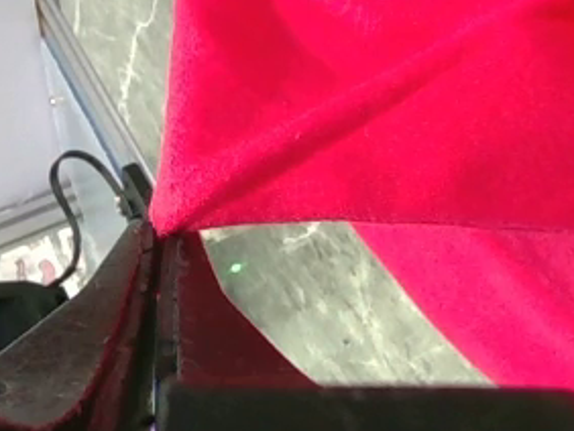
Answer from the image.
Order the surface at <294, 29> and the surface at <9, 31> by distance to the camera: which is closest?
surface at <294, 29>
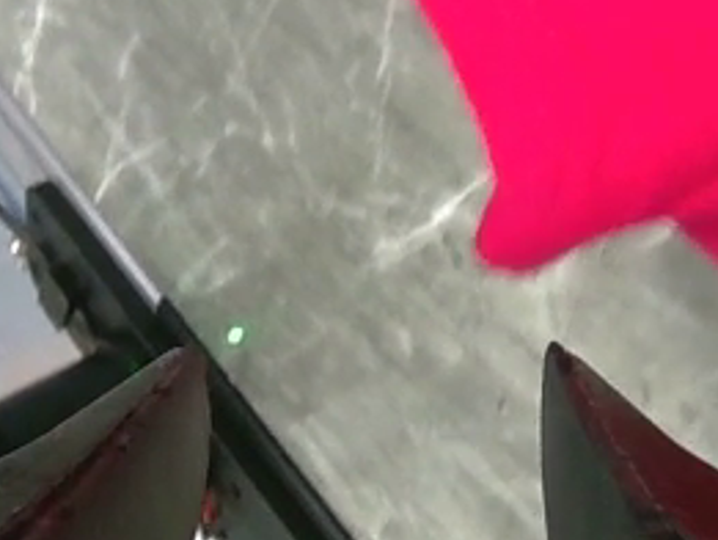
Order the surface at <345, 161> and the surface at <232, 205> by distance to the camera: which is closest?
surface at <345, 161>
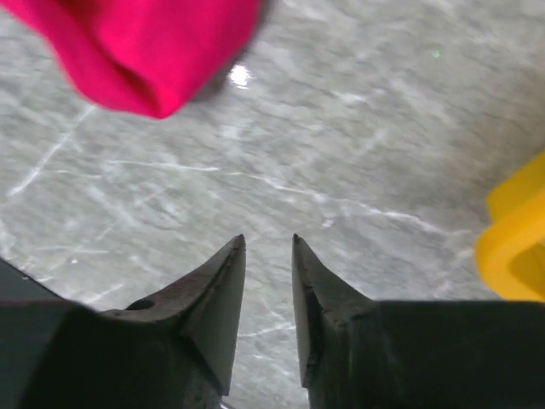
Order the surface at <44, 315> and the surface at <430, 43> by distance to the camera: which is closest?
surface at <44, 315>
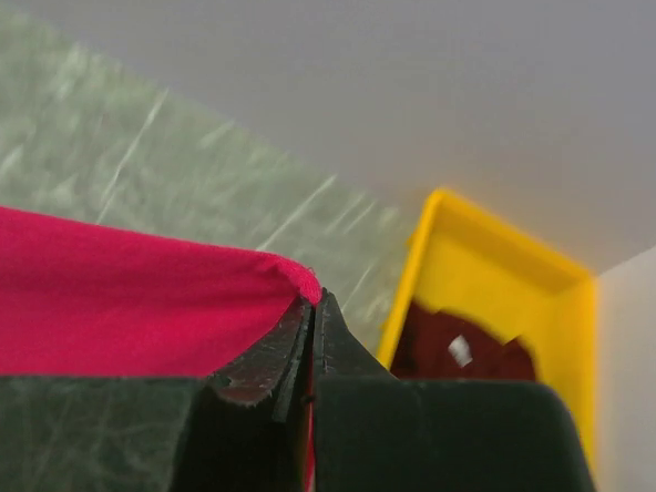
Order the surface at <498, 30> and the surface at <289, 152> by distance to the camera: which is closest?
surface at <498, 30>
